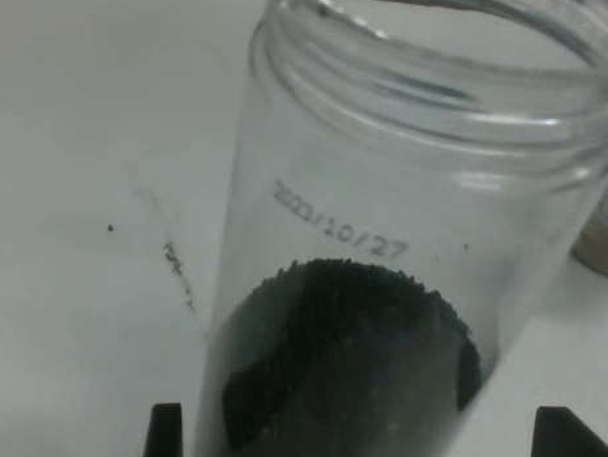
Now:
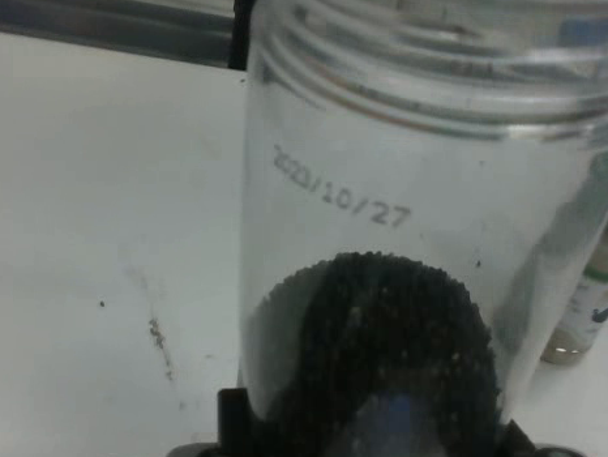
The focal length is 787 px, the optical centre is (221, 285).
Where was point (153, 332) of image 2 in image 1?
[169, 257]
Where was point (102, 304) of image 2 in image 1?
[110, 228]
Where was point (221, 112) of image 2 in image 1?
[232, 17]
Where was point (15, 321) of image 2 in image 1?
[12, 249]
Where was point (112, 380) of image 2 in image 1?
[126, 312]
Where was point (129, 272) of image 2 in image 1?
[139, 192]
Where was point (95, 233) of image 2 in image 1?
[99, 150]
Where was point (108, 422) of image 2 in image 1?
[124, 358]
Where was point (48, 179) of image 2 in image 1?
[44, 93]
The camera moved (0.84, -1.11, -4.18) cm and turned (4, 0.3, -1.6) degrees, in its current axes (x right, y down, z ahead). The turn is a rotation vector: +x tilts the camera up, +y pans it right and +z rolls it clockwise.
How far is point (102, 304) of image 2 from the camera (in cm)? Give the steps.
Match in image 1: (110, 228)
Lens distortion: small
Without the rotation = (110, 228) rotated by (-4, -0.3, 1.6) degrees = (107, 280)
Shift in y = 280 − 304 = -24 px
Pixels from centre = 280 − 285 = -5 px
Depth = (focal length × move down − pixels from centre × move ahead) ÷ shift = (787 × (-1.11) − (-5) × (-4.18)) ÷ (-24) = (-873.57 − 20.9) ÷ (-24) = -894.47 ÷ (-24) = 37.3 cm
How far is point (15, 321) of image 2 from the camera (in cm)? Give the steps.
Match in image 1: (12, 249)
Lens distortion: small
Without the rotation = (12, 249) rotated by (-4, -0.3, 1.6) degrees = (8, 298)
Shift in y = 298 − 321 = -23 px
Pixels from centre = 298 − 285 = 13 px
Depth = (focal length × move down − pixels from centre × move ahead) ÷ shift = (787 × (-1.11) − 13 × (-4.18)) ÷ (-23) = (-873.57 − (-54.34)) ÷ (-23) = -819.23 ÷ (-23) = 35.6 cm
